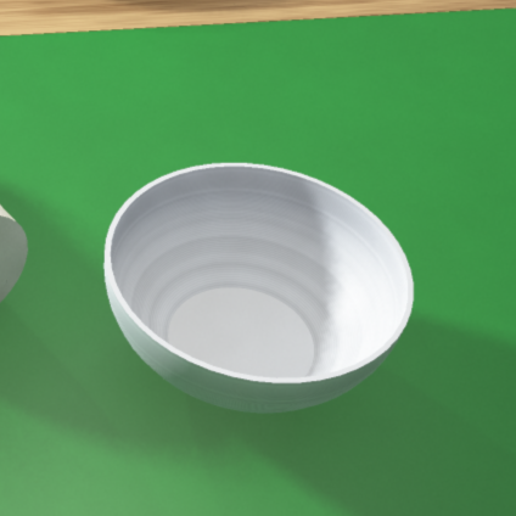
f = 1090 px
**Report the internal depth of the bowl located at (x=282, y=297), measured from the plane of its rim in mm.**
35 mm

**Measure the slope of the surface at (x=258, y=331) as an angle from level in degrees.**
0°

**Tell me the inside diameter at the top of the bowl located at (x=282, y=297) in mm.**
89 mm

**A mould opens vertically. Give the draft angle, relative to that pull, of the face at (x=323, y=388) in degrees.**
6°

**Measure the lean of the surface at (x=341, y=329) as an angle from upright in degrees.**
46°

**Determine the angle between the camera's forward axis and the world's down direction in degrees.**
47°

